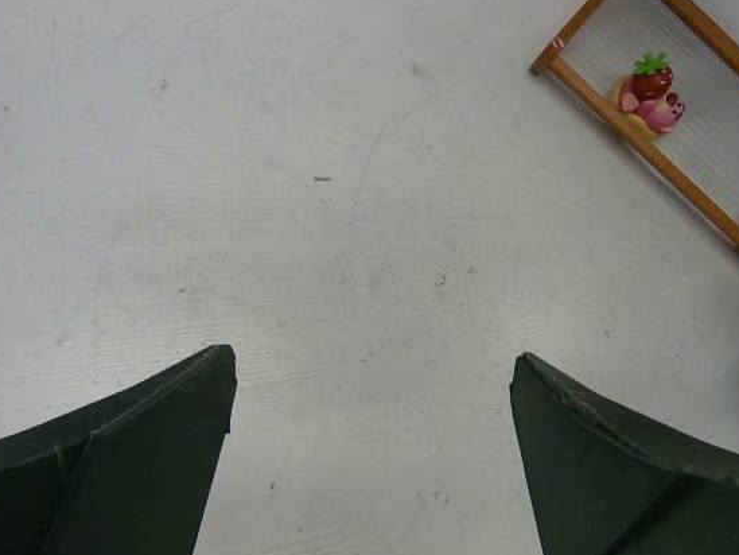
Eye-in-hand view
[request] What depth would a depth sensor at the camera report for the spot at <66, 45>, in cm? Format: JSON
[reply] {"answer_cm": 36.3}
[request] Depth order question: does the spot at <448, 539> come after the spot at <691, 406> going away from the camera? Format: JSON
[reply] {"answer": false}
[request] The spot at <439, 279> — depth, in cm? Format: JSON
[reply] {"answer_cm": 38.2}
